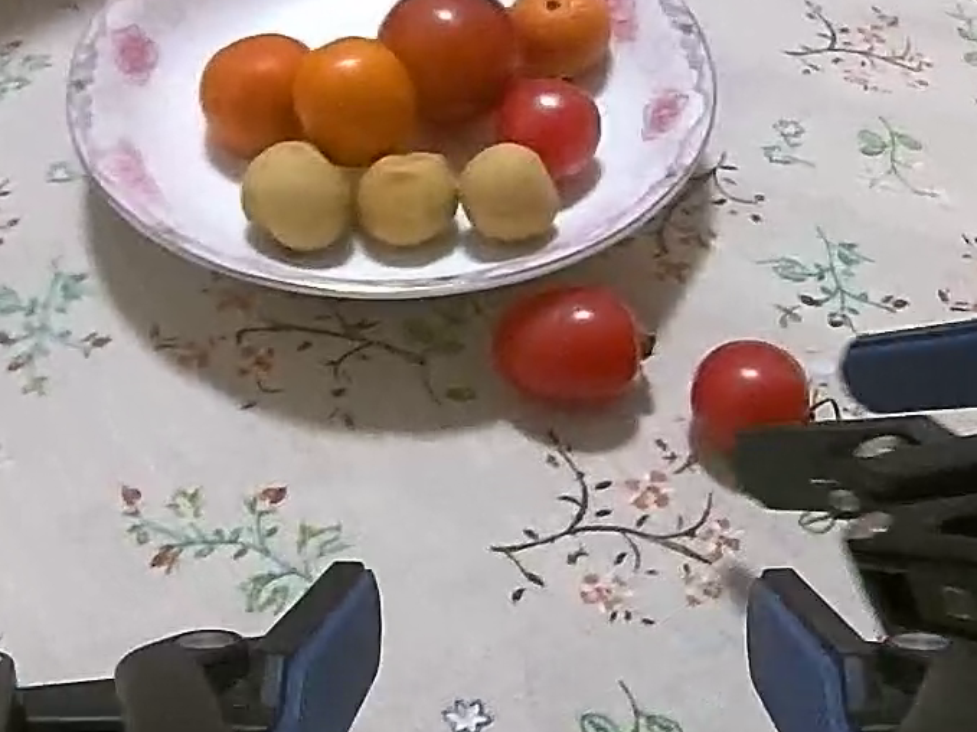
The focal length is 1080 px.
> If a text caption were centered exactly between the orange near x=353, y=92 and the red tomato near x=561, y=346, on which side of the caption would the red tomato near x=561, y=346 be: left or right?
right
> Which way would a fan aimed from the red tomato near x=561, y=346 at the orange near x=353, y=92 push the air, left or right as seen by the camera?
left
